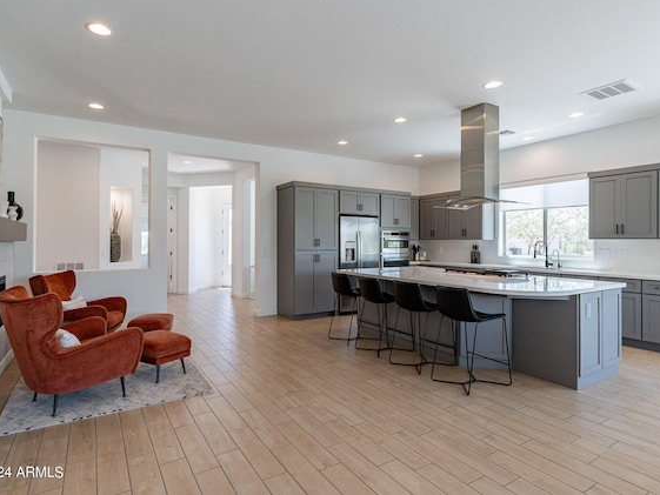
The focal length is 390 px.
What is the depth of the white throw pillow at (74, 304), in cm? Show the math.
Opposite edges: (62, 306), (85, 301)
Physical span: about 27.3 cm
Span in the image = sqrt((85 - 62)^2 + (306 - 301)^2) = 24 px
Depth = focal length * physical span / span in the image = 390 * 27.3 / 24 = 443.6 cm
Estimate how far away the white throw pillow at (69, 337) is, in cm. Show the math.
Opposite edges: (56, 338), (78, 339)
Physical span: about 17.8 cm
Span in the image = sqrt((78 - 56)^2 + (339 - 338)^2) = 22 px
Depth = focal length * physical span / span in the image = 390 * 17.8 / 22 = 315.5 cm
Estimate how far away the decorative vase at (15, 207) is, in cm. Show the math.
Opposite edges: (14, 192), (13, 219)
Physical span: about 32.0 cm
Span in the image = sqrt((14 - 13)^2 + (219 - 192)^2) = 27 px
Depth = focal length * physical span / span in the image = 390 * 32.0 / 27 = 462.2 cm
